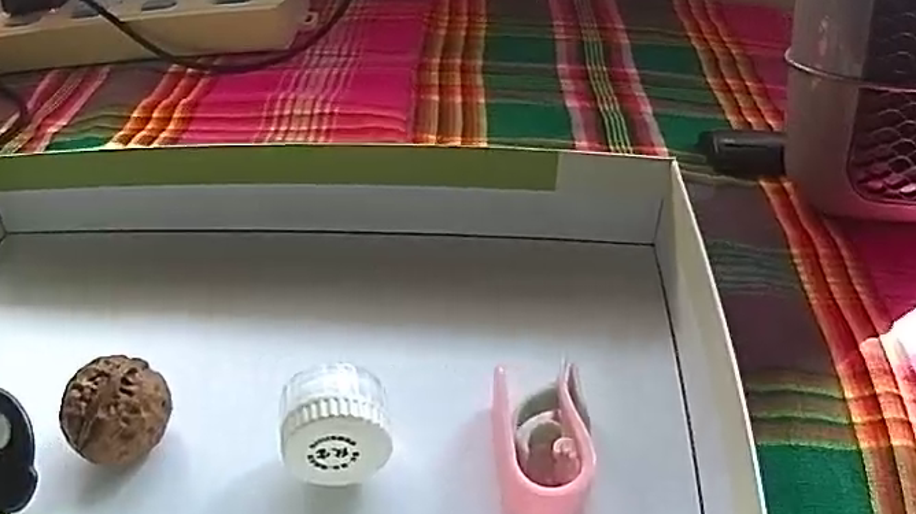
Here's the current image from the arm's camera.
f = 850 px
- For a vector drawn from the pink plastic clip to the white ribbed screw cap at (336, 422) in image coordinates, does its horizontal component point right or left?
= left
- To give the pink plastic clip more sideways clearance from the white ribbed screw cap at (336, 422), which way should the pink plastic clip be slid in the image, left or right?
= right
